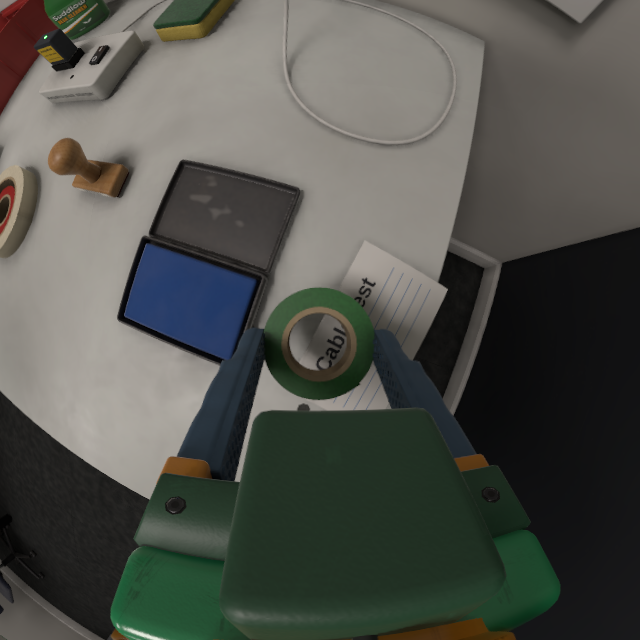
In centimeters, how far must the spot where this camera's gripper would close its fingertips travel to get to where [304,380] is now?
2.3

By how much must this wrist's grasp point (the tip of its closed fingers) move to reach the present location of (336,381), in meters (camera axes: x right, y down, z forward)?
(0.010, 0.021, -0.005)

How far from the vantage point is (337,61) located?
0.717ft

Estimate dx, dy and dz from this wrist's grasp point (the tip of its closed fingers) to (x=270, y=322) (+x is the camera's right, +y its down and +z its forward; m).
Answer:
(-0.026, -0.011, -0.007)

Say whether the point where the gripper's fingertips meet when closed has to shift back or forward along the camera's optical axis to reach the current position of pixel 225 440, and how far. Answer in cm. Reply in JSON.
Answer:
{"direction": "back", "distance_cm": 8.6}

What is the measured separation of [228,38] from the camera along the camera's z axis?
0.22 m

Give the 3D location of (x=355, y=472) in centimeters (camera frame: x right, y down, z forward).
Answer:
(0.5, 2.0, 3.6)

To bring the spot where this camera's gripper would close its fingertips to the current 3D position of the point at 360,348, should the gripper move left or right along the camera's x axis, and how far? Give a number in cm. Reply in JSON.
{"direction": "right", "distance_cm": 2.3}

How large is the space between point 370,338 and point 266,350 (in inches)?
2.25

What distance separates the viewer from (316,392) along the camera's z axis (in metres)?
0.16

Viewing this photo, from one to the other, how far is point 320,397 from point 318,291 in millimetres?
58

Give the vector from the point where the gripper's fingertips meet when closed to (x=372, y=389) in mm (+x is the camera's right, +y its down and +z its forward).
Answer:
(41, 40, 55)

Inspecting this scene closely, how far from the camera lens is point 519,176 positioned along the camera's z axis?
18.18 inches

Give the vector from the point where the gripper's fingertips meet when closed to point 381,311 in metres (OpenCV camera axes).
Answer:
(0.046, -0.019, 0.054)

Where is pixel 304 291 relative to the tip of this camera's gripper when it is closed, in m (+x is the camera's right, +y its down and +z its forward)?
(-0.008, -0.028, -0.006)

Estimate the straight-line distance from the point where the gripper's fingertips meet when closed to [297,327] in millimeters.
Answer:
58

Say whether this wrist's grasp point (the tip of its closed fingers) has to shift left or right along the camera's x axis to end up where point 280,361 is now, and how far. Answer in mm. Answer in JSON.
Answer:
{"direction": "left", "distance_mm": 21}

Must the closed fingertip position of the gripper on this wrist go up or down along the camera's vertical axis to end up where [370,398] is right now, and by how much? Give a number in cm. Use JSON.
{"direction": "down", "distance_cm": 4.8}

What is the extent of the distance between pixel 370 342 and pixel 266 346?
0.06m

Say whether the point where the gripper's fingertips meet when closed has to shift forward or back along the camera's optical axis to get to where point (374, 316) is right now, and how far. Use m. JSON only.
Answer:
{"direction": "forward", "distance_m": 0.054}
